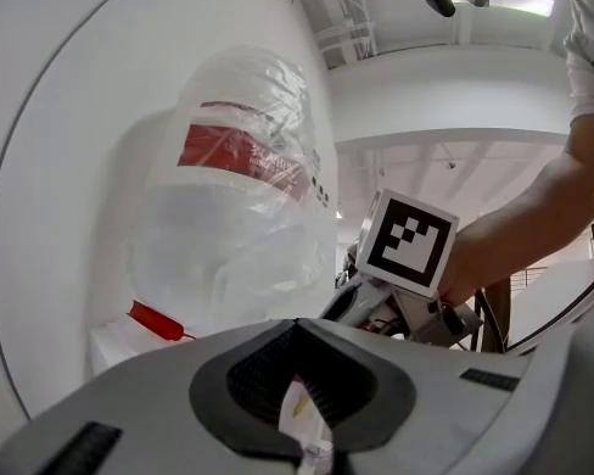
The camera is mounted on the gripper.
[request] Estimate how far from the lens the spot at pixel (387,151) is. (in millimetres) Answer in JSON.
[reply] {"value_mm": 3370}
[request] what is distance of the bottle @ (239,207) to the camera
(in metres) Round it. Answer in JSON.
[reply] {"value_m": 0.19}
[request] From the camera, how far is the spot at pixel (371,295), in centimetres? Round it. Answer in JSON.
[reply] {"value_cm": 15}
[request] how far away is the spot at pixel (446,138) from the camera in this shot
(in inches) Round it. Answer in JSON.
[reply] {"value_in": 52}
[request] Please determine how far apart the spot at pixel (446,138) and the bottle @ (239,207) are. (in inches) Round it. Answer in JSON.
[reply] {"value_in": 82}
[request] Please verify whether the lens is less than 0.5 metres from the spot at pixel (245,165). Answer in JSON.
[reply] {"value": true}
